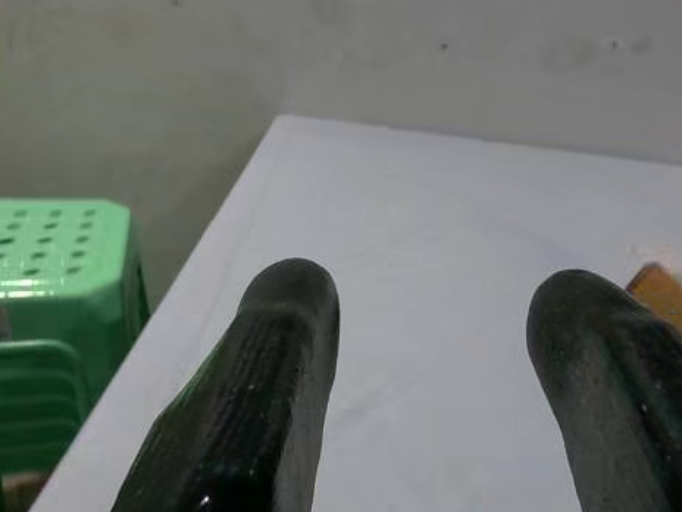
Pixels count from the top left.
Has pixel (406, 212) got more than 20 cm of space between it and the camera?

yes

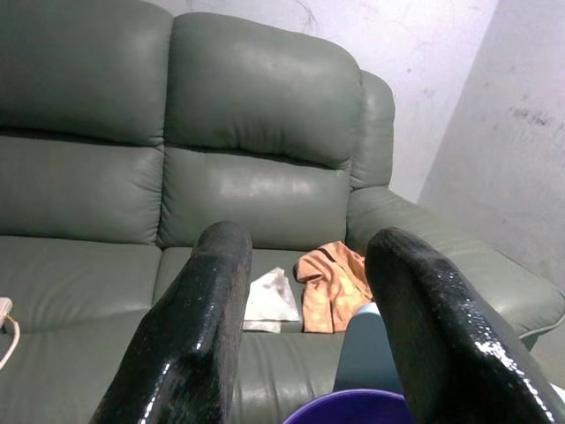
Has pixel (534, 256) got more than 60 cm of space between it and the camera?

yes

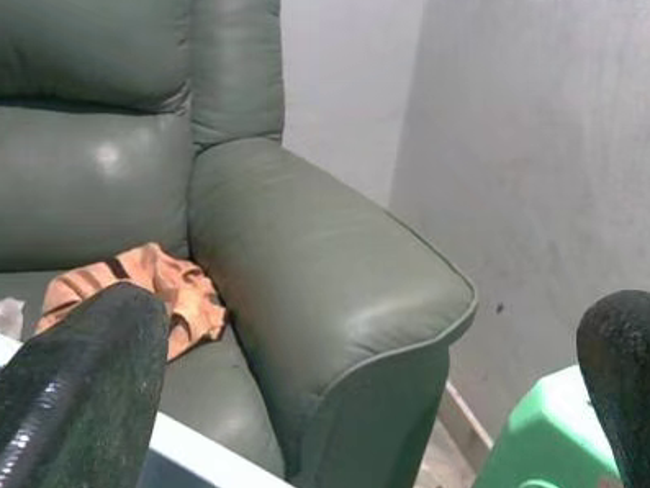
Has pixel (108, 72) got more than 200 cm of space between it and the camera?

no

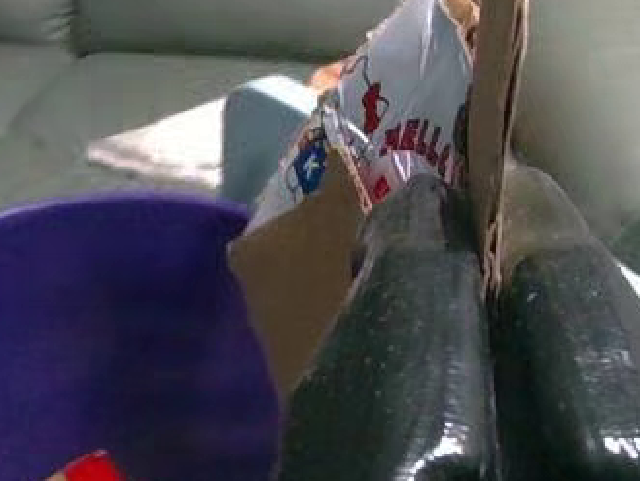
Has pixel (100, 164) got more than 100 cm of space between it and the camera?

no

